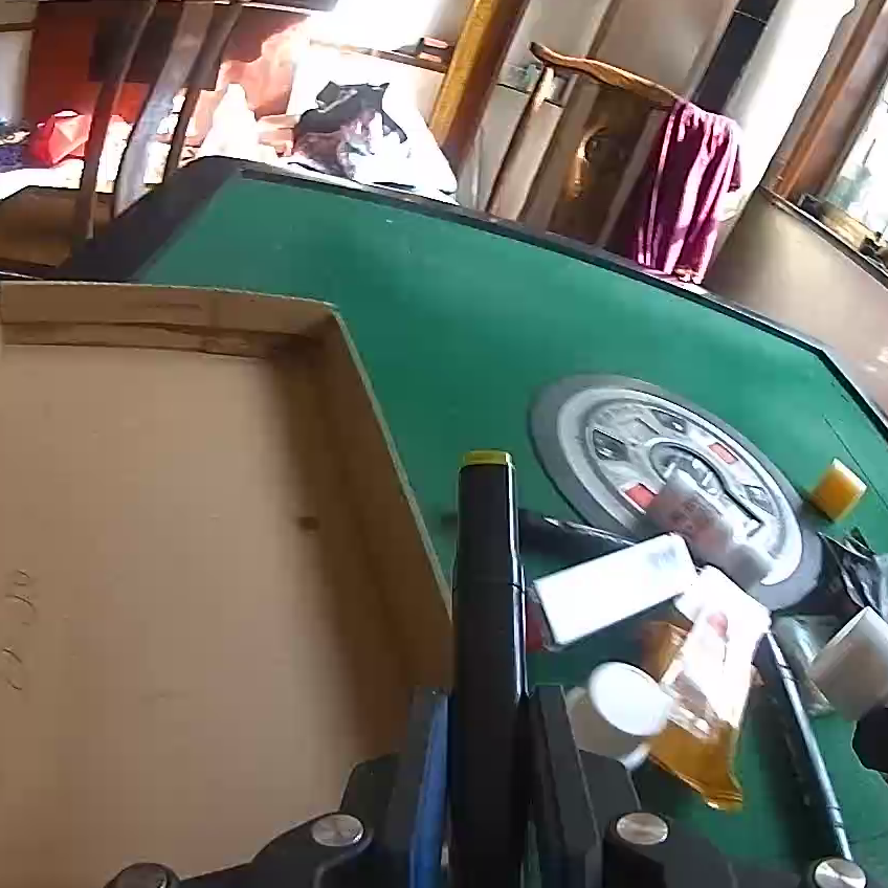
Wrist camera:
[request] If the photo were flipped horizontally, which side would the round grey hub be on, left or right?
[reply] left
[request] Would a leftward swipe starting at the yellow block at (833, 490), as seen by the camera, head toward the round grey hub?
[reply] yes
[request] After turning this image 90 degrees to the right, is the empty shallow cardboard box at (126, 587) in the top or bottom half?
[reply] top
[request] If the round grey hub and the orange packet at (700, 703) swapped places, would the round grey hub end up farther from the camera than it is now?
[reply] no
